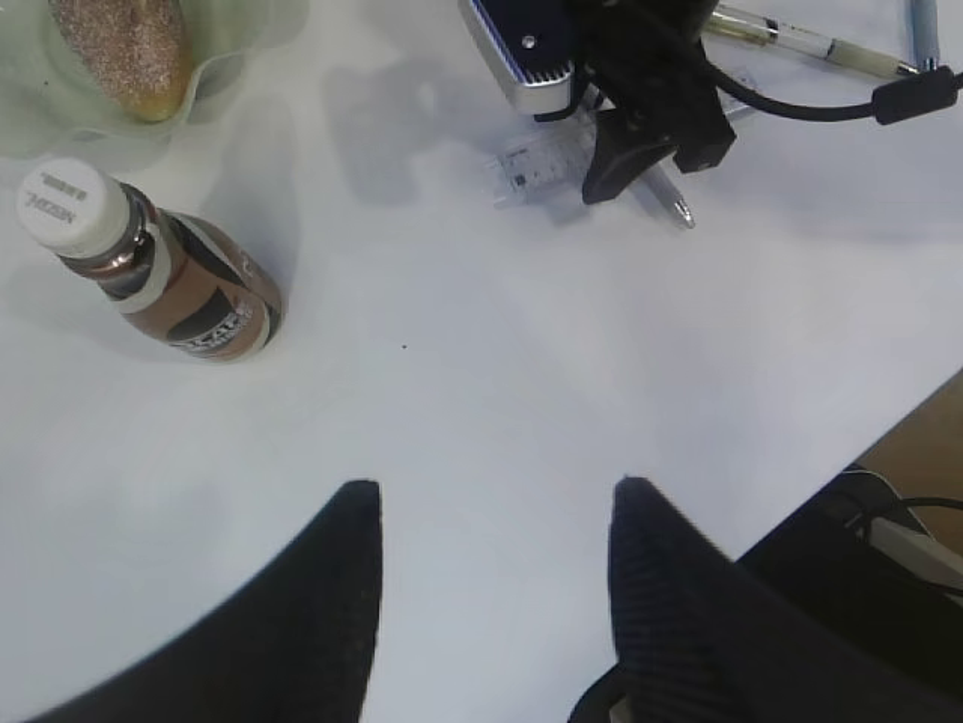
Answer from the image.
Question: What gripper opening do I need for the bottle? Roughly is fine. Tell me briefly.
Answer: Probably around 2in.

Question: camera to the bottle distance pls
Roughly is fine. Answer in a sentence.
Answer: It's roughly 12in from the lens.

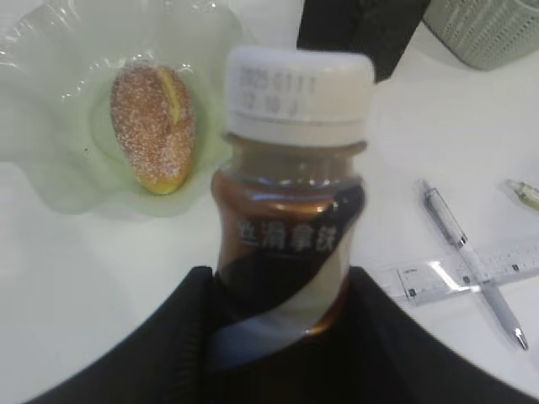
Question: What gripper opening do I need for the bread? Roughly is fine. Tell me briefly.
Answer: Probably around 2in.

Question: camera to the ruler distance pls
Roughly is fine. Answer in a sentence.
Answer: It's roughly 13in from the lens.

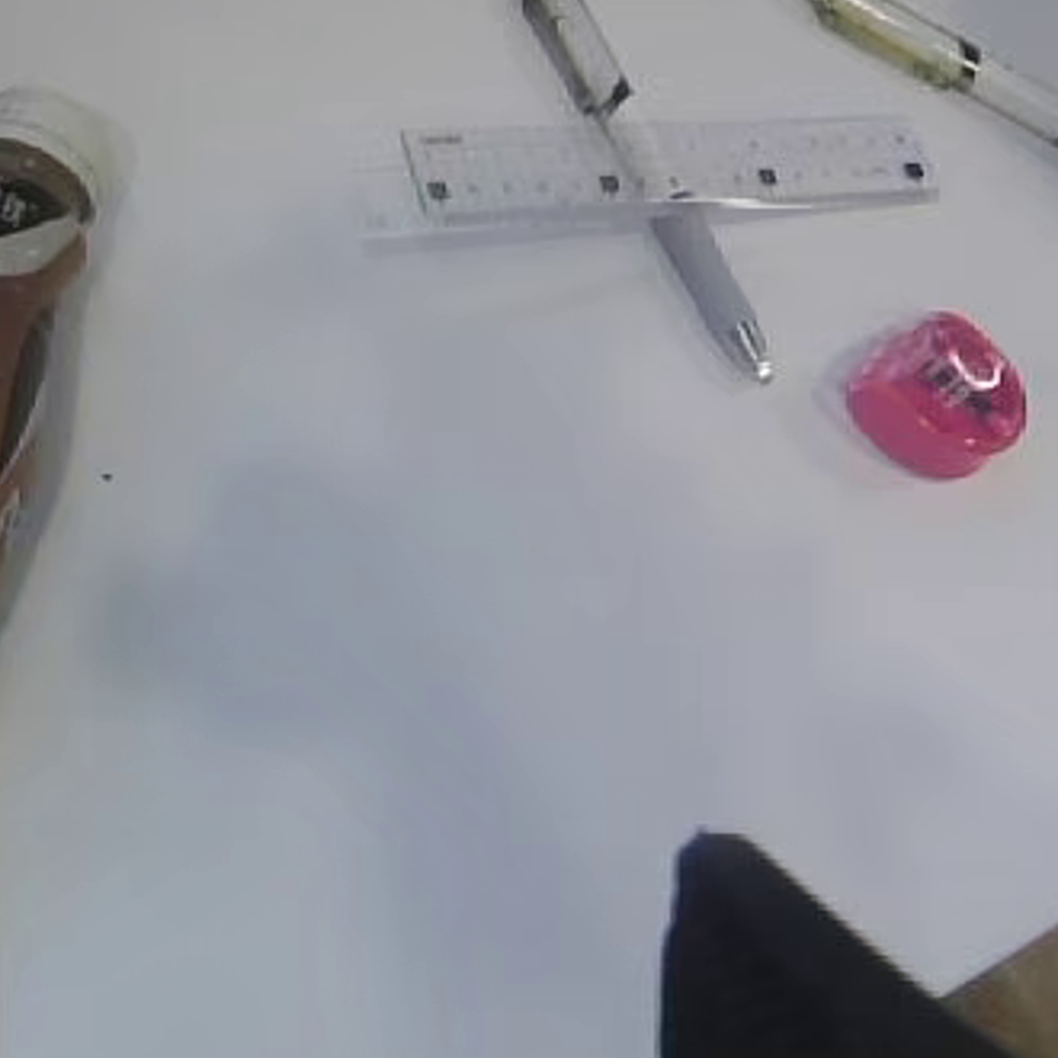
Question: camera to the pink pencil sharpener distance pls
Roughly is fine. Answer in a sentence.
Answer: It's roughly 16in from the lens.

